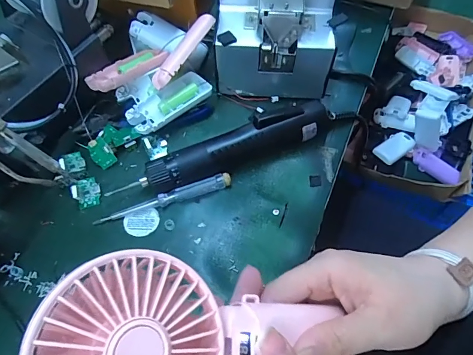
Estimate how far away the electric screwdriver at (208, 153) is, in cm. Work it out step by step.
Edges: (108, 195), (324, 106)
True size across the view ~ 24.3 cm
Size in the image = sqrt((324 - 108)**2 + (195 - 106)**2) = 234 px
Focal length ~ 360 px
Distance from the camera = focal length * true size / size in the image = 360 * 24.3 / 234 = 37.4 cm
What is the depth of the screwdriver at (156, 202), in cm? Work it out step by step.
Edges: (93, 224), (231, 178)
True size across the view ~ 14.6 cm
Size in the image = sqrt((231 - 93)**2 + (224 - 178)**2) = 145 px
Distance from the camera = focal length * true size / size in the image = 360 * 14.6 / 145 = 36.2 cm
